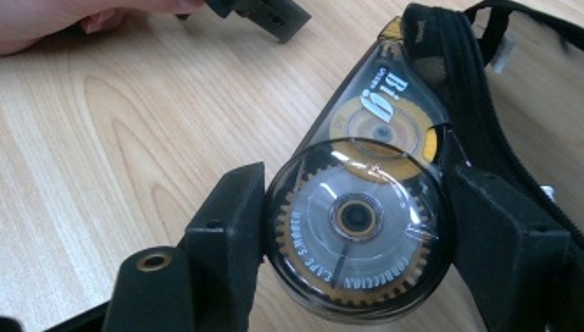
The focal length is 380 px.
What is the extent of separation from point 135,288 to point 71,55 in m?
0.227

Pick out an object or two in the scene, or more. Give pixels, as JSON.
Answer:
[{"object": "clear correction tape dispenser", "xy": [363, 213]}]

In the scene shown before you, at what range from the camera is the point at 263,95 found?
0.763 ft

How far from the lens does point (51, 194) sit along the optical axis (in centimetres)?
19.1

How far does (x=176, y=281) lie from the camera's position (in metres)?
0.064

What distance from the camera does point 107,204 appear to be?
0.189 m

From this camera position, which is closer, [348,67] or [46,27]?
[46,27]

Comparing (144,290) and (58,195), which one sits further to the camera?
(58,195)

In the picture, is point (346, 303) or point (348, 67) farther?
point (348, 67)

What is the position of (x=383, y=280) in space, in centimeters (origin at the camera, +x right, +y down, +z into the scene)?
(2.1, 2.6, 8.6)

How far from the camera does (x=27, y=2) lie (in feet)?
0.650

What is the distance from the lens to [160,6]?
21.2cm

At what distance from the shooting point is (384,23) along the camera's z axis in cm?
27.9

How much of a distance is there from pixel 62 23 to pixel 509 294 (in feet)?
0.779

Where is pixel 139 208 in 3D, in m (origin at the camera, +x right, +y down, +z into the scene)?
(-0.073, 0.020, 0.189)

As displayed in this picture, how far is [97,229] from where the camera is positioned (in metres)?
0.182

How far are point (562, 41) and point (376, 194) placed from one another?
148 millimetres

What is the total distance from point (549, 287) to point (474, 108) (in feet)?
0.245
